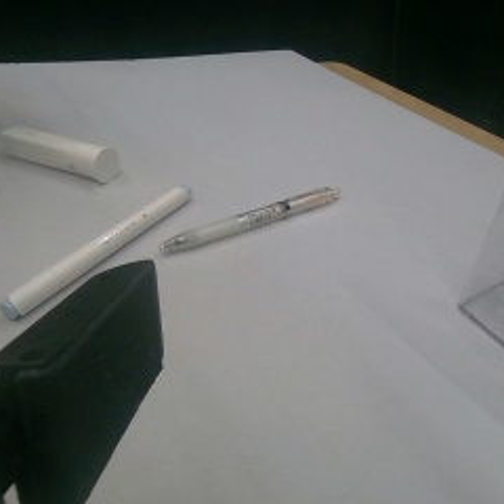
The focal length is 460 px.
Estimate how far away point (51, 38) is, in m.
0.888
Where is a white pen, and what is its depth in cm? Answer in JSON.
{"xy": [36, 290], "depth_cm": 23.2}
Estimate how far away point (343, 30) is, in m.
1.432
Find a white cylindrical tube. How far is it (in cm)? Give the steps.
Position in the image: (89, 160)
Endpoints: (5, 139), (119, 168)
Apparent size = sqrt((119 - 5)^2 + (168 - 139)^2) = 118 px
Physical size ≈ 8.9 cm
Depth = focal length * physical size / apparent size = 460 * 8.9 / 118 = 34.7 cm
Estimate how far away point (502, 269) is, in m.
0.245
